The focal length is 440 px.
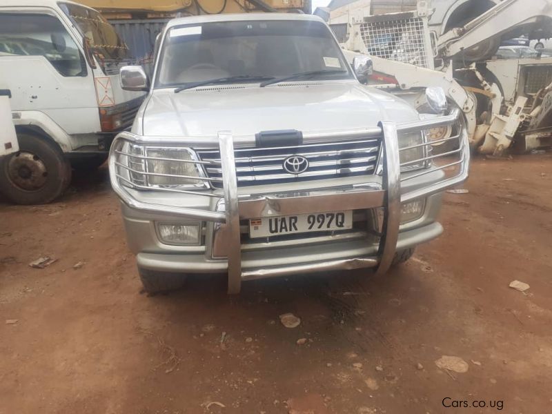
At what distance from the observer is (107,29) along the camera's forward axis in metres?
6.20

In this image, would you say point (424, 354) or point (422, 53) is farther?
point (422, 53)

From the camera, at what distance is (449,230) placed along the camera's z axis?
4145 mm

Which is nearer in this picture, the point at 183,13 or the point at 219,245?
the point at 219,245

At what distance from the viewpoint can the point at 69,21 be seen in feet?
16.2

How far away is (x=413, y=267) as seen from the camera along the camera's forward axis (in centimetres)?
344

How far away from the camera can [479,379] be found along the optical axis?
223 centimetres

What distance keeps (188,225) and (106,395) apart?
939 mm

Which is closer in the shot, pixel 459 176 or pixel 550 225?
pixel 459 176

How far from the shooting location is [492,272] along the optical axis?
3.31 m

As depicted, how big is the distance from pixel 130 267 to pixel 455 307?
2470mm

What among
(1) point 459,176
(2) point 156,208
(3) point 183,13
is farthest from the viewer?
(3) point 183,13

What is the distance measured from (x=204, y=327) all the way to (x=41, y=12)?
4.24m

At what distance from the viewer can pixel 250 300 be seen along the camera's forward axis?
302 cm

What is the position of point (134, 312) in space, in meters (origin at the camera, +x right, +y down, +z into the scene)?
(-0.94, 0.70, 2.94)

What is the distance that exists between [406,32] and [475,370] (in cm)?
625

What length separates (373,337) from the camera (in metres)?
2.59

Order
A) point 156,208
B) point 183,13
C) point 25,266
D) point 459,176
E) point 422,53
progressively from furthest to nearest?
point 183,13
point 422,53
point 25,266
point 459,176
point 156,208

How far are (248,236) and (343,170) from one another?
2.11 feet

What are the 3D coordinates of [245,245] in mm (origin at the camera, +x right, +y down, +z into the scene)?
(-160, 199, 2285)

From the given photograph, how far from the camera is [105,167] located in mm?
7438

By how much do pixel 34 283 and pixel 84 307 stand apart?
68 centimetres

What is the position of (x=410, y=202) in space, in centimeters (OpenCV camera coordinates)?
(73, -2, 237)
